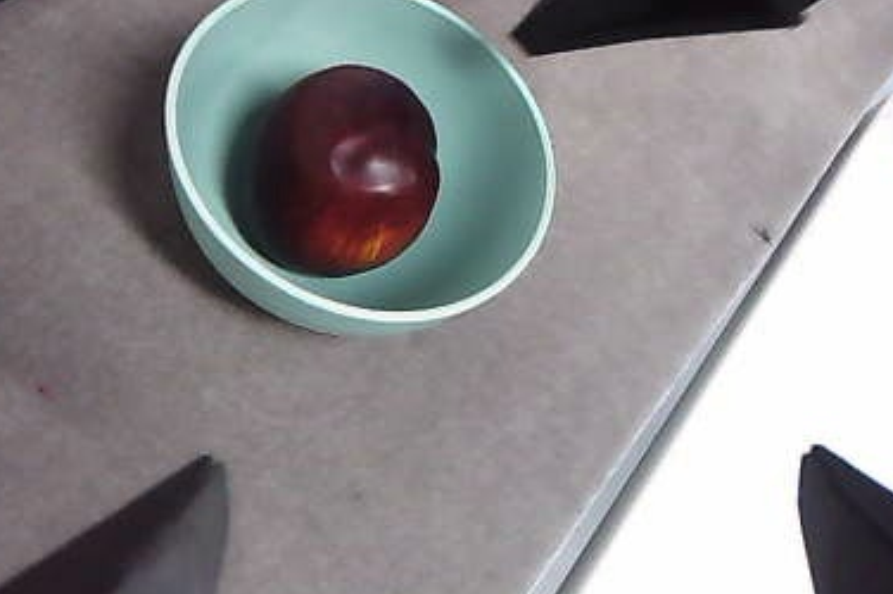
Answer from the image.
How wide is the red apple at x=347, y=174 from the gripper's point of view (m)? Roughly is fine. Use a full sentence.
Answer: A grasp on the red apple at x=347, y=174 requires a jaw opening of about 0.06 meters.
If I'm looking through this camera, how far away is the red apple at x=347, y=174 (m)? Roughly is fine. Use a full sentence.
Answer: The red apple at x=347, y=174 appears at a camera distance of 0.32 meters.
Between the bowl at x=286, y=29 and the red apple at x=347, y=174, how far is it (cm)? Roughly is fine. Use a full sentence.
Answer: The Euclidean distance from the red apple at x=347, y=174 to the bowl at x=286, y=29 measures 7 centimeters.
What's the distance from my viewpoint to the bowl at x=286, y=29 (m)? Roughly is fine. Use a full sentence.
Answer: In this image, the depth of the bowl at x=286, y=29 is roughly 0.36 meters.
